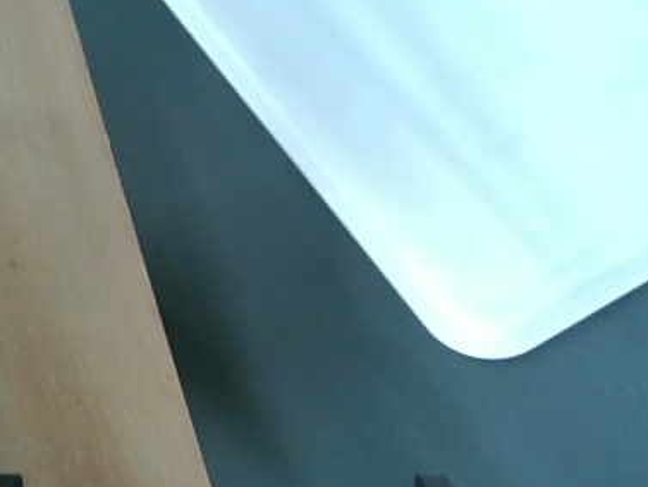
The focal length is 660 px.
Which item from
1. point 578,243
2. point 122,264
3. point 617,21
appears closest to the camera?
point 122,264

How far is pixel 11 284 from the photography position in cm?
16.2

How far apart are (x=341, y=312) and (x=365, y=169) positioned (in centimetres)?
8.1

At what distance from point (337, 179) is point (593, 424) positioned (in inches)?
6.75

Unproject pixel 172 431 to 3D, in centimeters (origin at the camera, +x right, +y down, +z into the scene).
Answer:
(-4.6, 5.8, 19.8)

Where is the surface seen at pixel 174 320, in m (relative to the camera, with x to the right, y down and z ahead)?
(-0.095, 0.049, 0.414)

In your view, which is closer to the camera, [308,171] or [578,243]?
[578,243]

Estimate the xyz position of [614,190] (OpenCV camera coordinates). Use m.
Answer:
(0.124, -0.023, 0.299)

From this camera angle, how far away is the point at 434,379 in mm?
355

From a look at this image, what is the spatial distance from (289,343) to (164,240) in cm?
10.0

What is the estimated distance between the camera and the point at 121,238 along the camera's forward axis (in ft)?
0.65

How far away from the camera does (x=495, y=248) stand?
324mm

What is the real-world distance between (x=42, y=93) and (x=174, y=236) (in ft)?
0.71

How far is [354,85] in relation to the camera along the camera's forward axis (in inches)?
12.96

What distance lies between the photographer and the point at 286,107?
13.60 inches

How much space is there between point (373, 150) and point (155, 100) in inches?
5.28

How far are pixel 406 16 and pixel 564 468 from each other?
23.4 cm

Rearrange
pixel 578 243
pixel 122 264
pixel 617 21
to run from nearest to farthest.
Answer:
pixel 122 264
pixel 617 21
pixel 578 243

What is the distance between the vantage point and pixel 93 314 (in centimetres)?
18.3

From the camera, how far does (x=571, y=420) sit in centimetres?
33.3

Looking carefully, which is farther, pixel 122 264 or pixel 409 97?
pixel 409 97

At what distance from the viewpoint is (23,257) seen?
0.17m

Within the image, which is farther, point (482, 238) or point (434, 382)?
point (434, 382)
